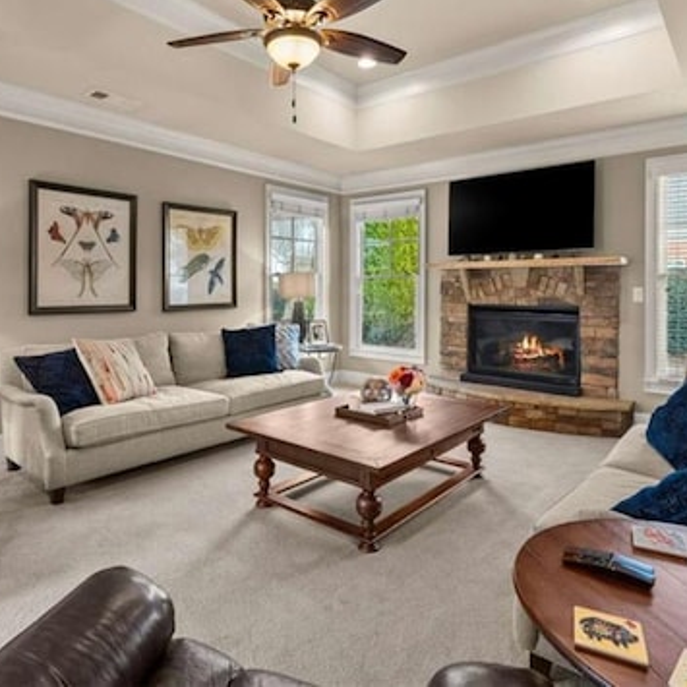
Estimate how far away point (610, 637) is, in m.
1.069
